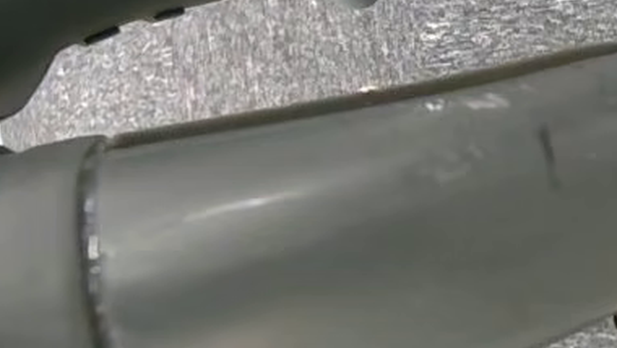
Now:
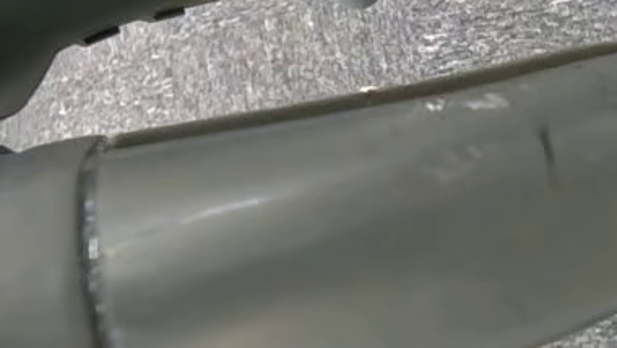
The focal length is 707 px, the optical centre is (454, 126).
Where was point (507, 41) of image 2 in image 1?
[509, 35]
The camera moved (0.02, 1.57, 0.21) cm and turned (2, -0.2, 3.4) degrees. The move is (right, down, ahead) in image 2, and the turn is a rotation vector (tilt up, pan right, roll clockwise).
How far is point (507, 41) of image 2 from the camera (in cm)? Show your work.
In image 1: (509, 35)
Lens distortion: small
Corrected for the turn = (509, 35) rotated by (-2, 0.2, -3.4) degrees = (507, 57)
Parallax in y = 57 − 41 = 16 px
Pixels from centre = 57 − 126 = -69 px
Depth = (focal length × move down − pixels from centre × move ahead) ÷ parallax = (707 × 1.57 − (-69) × 0.21) ÷ 16 = (1109.99 − (-14.49)) ÷ 16 = 1124.48 ÷ 16 = 70.3 cm
